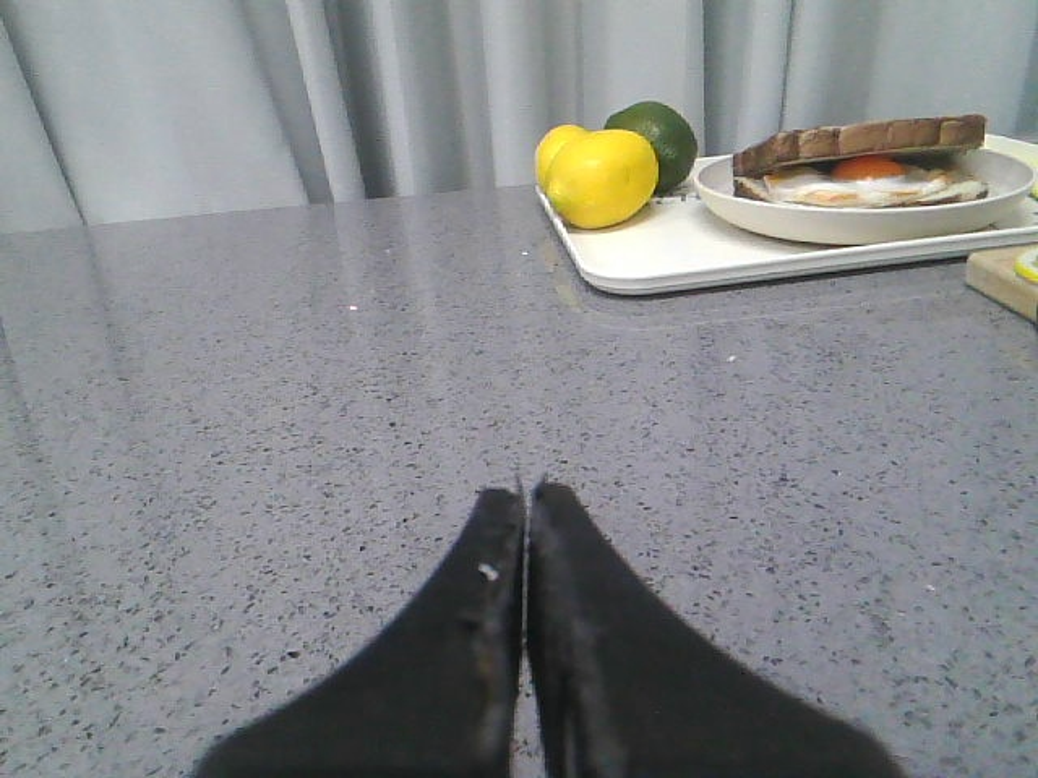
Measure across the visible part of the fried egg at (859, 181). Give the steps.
Real span ≈ 13.2 cm
Edges: (763, 181), (982, 181)
Span in the image = 982 - 763 = 219 px
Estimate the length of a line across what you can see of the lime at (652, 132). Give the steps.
Real span ≈ 6.8 cm
Edges: (631, 105), (687, 177)
Span in the image = √((687 - 631)² + (177 - 105)²) = 91 px
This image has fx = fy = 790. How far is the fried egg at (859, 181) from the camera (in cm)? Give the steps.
Distance from the camera = focal length · real span / span in the image = 790 · 13.2 / 219 = 47.6 cm
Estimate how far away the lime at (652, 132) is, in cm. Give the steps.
Distance from the camera = focal length · real span / span in the image = 790 · 6.8 / 91 = 59.0 cm
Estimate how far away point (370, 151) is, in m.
0.70
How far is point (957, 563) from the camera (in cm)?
21.9
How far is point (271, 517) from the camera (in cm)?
26.7
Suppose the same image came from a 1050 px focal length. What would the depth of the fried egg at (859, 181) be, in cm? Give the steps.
Distance from the camera = focal length · real span / span in the image = 1050 · 13.2 / 219 = 63.3 cm
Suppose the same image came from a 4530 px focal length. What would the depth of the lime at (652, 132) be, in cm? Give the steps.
Distance from the camera = focal length · real span / span in the image = 4530 · 6.8 / 91 = 338.5 cm
